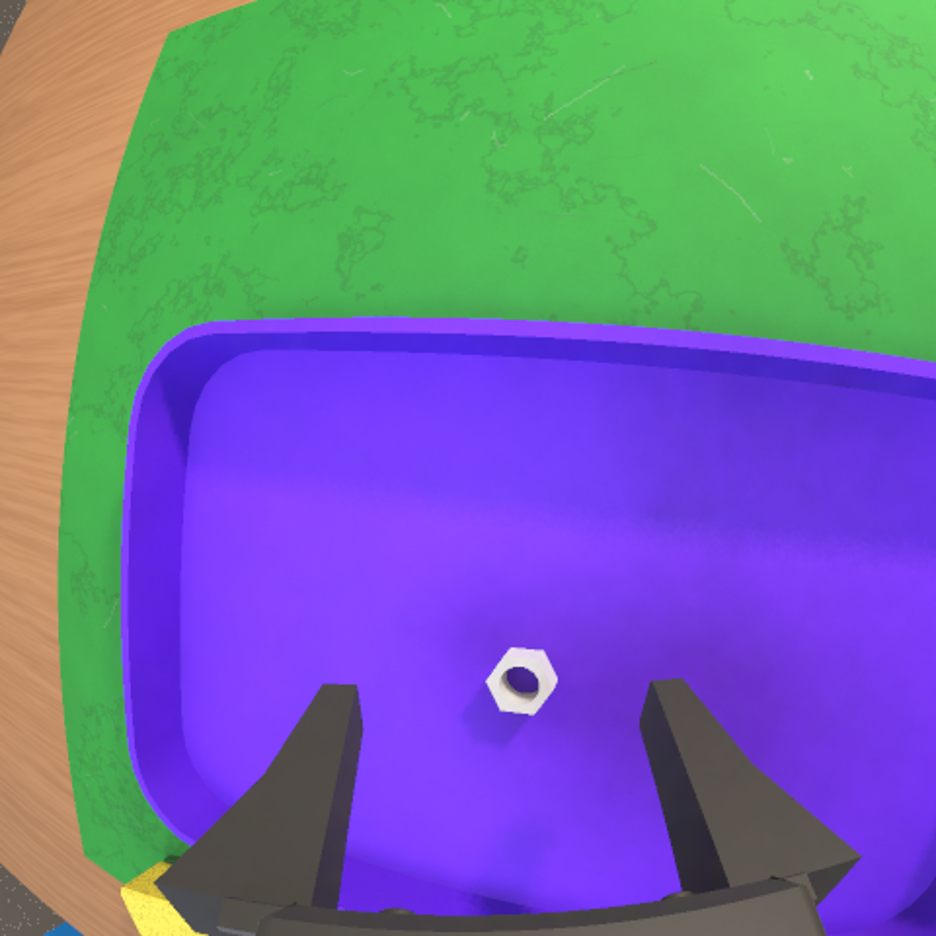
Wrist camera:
> right shift needed to reach point (x=855, y=593)?
(a) Yes
(b) No
a
> How far away from the fingertips is the tray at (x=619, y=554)?
(a) 54 millimeters
(b) 28 millimeters
(c) 105 millimeters
a
> In this camera frame, is point (x=580, y=443) above or below where the gripper is pointing, i.e. should it move up or down?
(a) up
(b) down
a
> Tell me whether the jaws would still fall short of the nut once pushed 50 millimeters along their axis.
(a) Yes
(b) No
b
> would 200 millimeters of forward travel leave the gripper short of point (x=605, y=24)
(a) Yes
(b) No
b
